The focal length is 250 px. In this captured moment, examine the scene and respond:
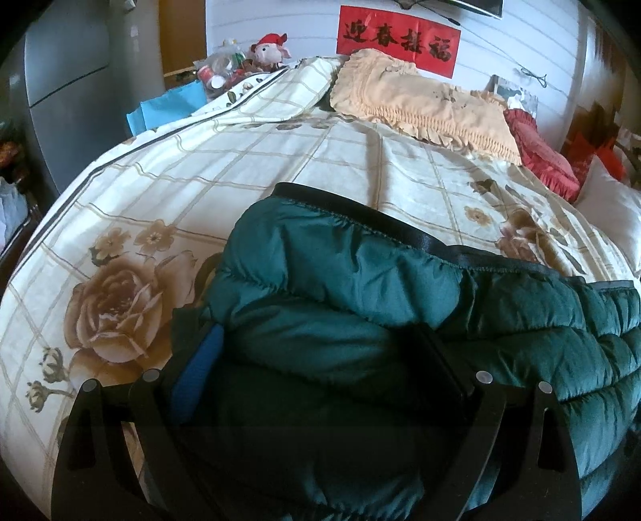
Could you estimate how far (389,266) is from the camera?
0.104 m

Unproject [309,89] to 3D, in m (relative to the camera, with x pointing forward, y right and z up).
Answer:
(0.603, -0.024, 0.513)

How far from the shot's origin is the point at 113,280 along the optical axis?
0.182m

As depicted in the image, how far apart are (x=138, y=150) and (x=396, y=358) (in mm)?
489

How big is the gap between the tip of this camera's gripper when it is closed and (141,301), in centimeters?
15.8

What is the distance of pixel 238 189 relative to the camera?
0.279 m

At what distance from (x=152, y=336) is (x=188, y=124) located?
459mm

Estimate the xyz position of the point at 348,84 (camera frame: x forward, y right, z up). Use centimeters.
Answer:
(60.9, 9.6, 54.5)

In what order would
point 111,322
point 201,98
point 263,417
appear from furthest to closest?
point 201,98 > point 111,322 > point 263,417

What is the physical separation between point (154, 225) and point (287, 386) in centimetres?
24.3

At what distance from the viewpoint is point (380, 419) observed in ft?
0.264

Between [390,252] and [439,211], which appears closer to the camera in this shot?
[390,252]

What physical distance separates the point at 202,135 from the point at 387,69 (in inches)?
24.84

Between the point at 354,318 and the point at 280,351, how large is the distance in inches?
1.37

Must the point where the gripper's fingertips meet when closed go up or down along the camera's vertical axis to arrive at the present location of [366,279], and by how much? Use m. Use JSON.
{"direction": "up", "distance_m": 0.027}

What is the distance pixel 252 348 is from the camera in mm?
99

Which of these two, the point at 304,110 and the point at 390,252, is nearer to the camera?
the point at 390,252

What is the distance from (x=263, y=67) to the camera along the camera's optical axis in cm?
66.6

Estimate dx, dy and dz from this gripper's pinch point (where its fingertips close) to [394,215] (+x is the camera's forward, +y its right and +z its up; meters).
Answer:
(0.111, 0.079, 0.083)

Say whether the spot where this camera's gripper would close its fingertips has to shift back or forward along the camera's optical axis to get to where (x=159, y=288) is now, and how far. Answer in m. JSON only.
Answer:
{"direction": "forward", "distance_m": 0.052}

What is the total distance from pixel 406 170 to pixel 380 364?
308 mm

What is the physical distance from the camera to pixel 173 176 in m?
0.304

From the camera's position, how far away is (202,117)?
448mm

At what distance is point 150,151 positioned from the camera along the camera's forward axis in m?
0.308

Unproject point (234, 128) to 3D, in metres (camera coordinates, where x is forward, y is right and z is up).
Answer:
(0.435, -0.170, 0.277)

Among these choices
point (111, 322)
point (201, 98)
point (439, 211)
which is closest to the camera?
point (111, 322)

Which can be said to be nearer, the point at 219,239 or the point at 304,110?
the point at 219,239
